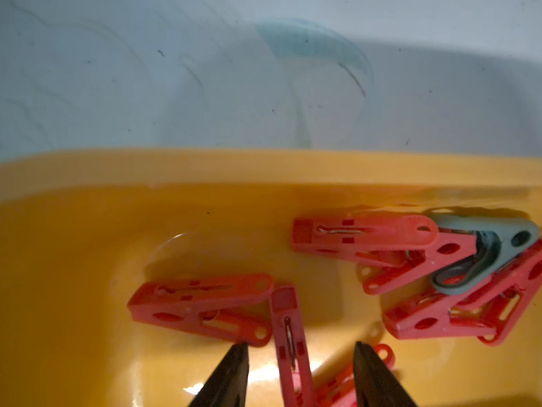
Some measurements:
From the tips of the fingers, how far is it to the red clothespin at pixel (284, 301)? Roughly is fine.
about 2 cm

